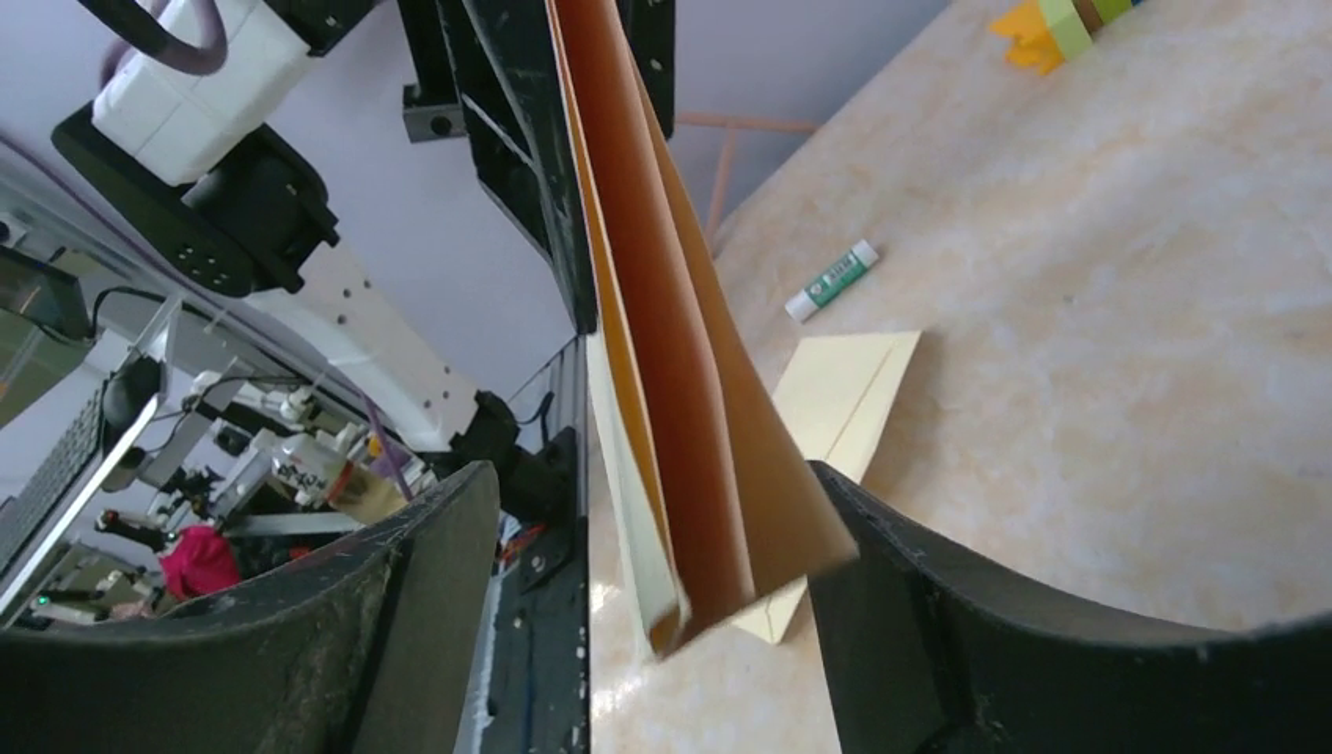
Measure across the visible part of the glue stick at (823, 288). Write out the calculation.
Physical size ≈ 8.0 cm
Endpoints: (791, 316), (872, 248)
Size in the image = √((872 - 791)² + (316 - 248)²) = 106 px
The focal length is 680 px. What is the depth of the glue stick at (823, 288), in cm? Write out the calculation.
Distance from the camera = focal length × physical size / size in the image = 680 × 8.0 / 106 = 51.3 cm
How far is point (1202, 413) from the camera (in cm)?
28.9
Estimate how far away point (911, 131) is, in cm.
60.6
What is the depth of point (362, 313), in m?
0.504
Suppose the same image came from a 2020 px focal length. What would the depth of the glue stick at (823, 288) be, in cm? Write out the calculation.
Distance from the camera = focal length × physical size / size in the image = 2020 × 8.0 / 106 = 152.5 cm
